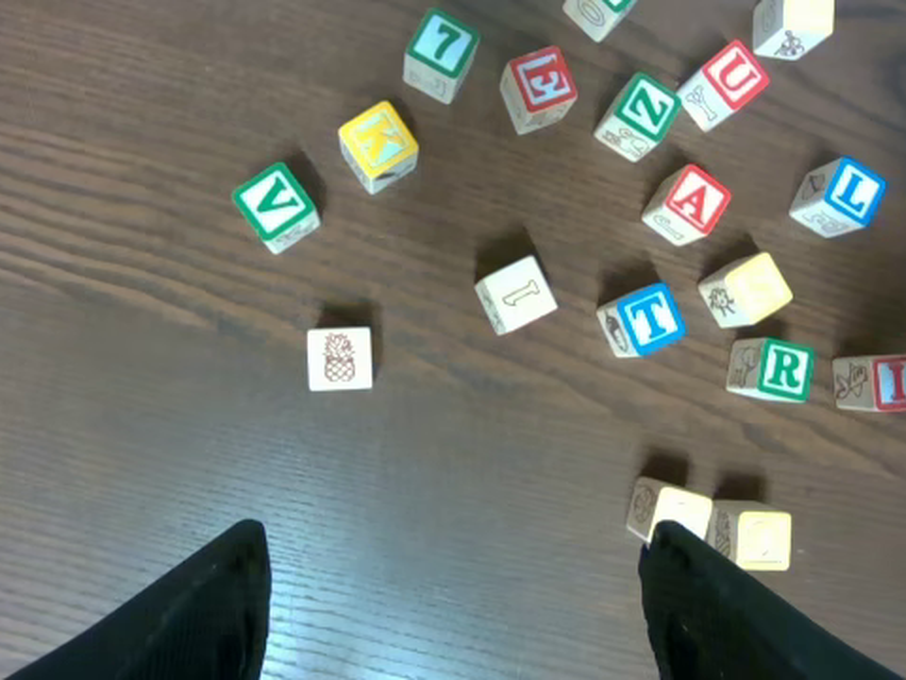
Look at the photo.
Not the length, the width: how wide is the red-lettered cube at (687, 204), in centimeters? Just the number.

4

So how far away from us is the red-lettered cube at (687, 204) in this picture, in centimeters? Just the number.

32

